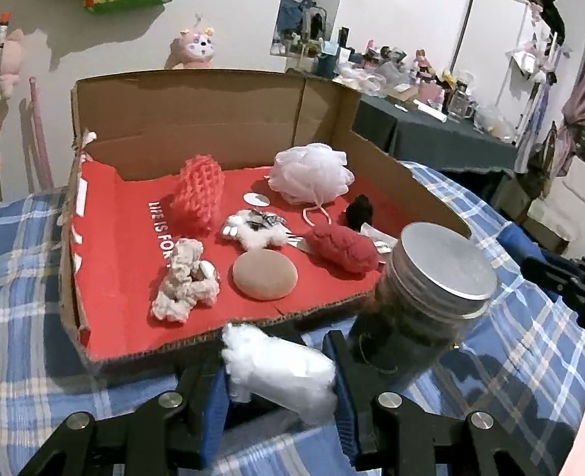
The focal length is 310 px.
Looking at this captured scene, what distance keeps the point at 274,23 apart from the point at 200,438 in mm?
1392

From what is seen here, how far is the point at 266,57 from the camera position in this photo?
46.10 inches

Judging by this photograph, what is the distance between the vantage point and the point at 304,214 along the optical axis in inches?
14.07

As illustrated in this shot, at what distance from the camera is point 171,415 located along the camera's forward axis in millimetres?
66

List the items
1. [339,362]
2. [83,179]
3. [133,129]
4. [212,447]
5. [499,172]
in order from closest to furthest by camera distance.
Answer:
[212,447]
[339,362]
[83,179]
[133,129]
[499,172]

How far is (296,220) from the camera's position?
347 mm

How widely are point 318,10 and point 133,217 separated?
1.322m

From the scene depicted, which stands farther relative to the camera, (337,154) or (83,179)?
(337,154)

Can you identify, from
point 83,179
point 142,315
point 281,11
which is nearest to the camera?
point 142,315

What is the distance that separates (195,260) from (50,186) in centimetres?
118.9

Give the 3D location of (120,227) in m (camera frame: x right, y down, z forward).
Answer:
(-0.164, -0.013, 0.268)

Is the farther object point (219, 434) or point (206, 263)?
point (206, 263)

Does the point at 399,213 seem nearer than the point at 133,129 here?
No

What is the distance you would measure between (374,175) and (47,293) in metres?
0.389

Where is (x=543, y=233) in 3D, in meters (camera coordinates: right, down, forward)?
(1.883, -0.076, 1.791)

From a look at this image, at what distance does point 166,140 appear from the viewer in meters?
0.338

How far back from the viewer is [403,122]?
0.847 metres

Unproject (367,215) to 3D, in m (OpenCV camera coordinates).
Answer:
(0.085, -0.026, 0.348)

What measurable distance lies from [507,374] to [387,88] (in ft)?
3.830

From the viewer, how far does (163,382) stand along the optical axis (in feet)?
0.565

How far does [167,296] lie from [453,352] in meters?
0.248

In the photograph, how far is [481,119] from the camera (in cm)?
136.9

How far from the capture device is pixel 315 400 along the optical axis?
0.088 metres
